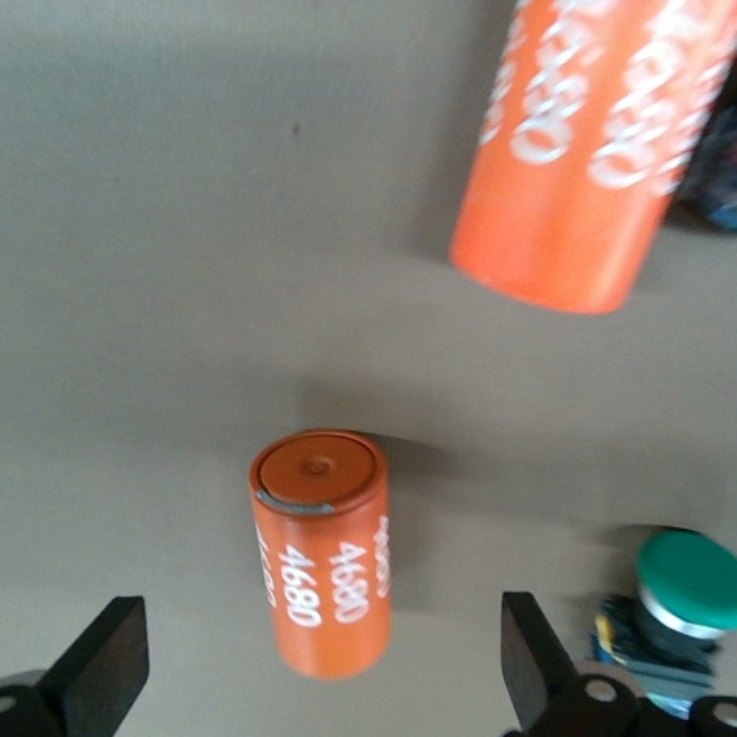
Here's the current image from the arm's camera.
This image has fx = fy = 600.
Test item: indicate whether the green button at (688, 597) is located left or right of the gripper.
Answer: right
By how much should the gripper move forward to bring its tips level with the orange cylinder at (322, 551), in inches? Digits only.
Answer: 1
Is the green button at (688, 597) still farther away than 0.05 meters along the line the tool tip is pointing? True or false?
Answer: false
